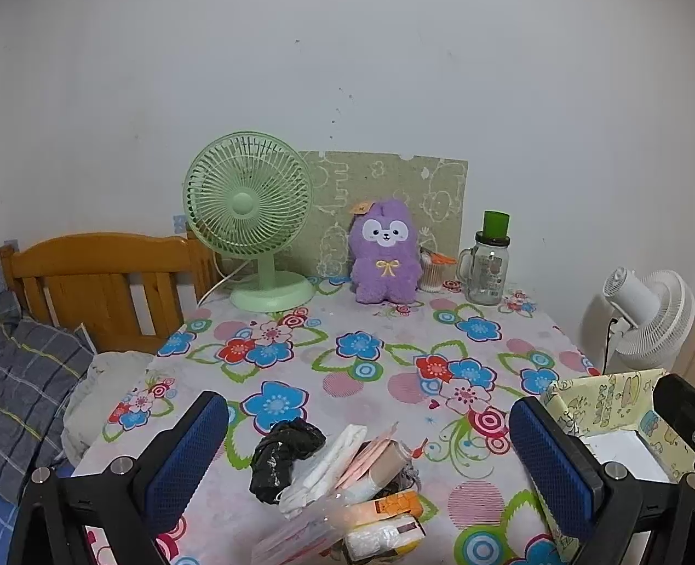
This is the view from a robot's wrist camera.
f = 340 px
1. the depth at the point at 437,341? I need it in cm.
about 52.9 cm
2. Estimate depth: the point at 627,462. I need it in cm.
about 24.3 cm
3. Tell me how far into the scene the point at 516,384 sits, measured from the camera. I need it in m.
about 0.414 m
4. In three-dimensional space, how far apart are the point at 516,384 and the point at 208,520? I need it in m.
about 0.415 m
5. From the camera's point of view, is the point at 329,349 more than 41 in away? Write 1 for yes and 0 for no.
0
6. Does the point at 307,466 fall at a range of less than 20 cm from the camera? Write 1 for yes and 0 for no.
0
